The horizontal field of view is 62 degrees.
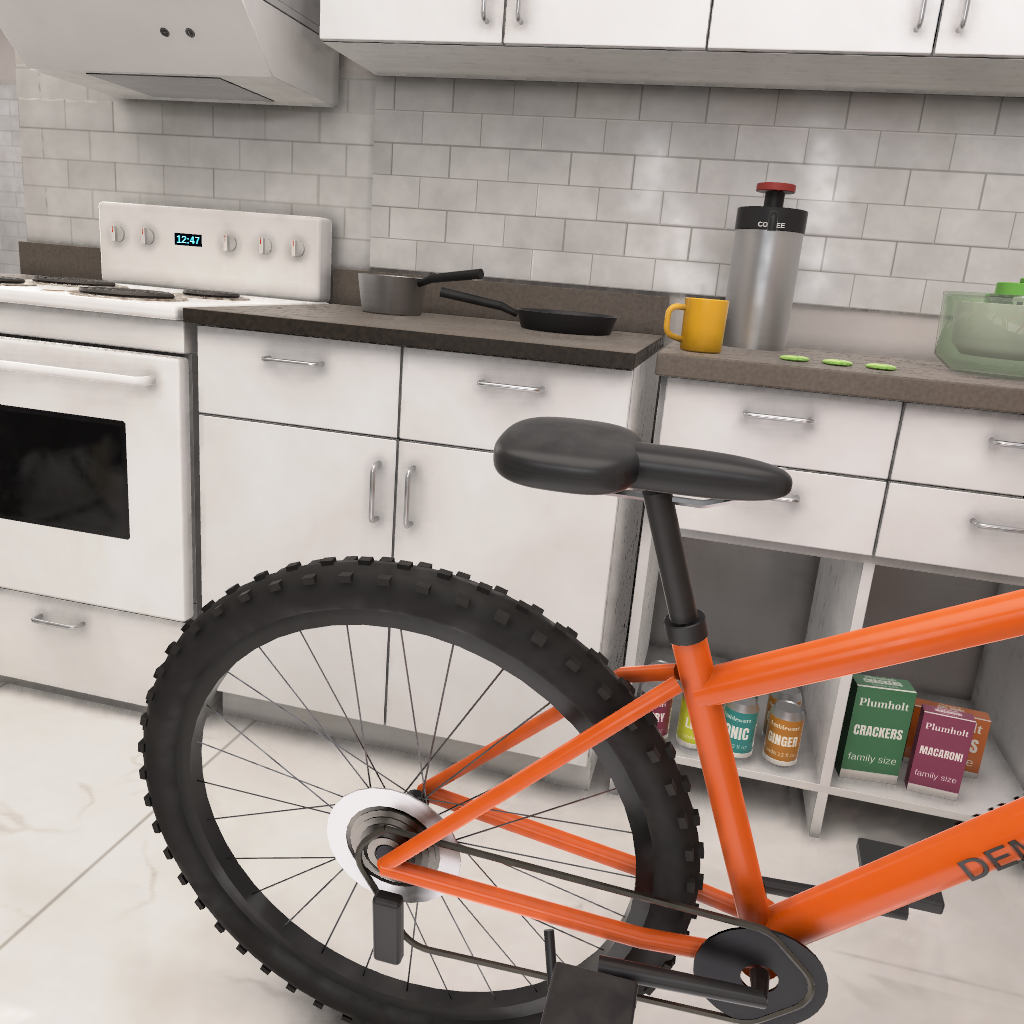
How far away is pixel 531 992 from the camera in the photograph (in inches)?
43.27

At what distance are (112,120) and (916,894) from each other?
2498 mm

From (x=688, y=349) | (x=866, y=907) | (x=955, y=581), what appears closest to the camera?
(x=866, y=907)

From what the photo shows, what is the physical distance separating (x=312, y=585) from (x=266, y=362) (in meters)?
0.84

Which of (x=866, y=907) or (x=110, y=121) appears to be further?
(x=110, y=121)

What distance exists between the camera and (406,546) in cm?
165.8

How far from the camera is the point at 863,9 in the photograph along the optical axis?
5.058 feet

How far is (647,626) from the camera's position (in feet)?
6.58

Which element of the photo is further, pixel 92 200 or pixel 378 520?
pixel 92 200

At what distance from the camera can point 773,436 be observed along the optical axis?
1.51 metres

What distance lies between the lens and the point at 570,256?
2072mm

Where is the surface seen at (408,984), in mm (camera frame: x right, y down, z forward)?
(-140, 638, 1154)

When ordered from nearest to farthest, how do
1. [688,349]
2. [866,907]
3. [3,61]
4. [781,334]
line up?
[866,907], [688,349], [781,334], [3,61]

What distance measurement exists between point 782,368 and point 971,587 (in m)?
0.93

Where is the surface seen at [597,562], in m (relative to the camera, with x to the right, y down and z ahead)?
(0.157, 0.093, 1.571)

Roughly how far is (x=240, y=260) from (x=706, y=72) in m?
1.21

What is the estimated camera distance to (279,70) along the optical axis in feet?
6.06

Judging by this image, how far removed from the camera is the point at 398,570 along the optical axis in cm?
90.5

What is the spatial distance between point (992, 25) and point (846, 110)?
37.5 centimetres

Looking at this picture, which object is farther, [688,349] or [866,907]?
[688,349]

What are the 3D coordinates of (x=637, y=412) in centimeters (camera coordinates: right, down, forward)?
(24.3, -19.2, 165.3)

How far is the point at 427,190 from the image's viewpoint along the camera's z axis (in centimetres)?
211.8

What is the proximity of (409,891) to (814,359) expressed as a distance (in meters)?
1.21
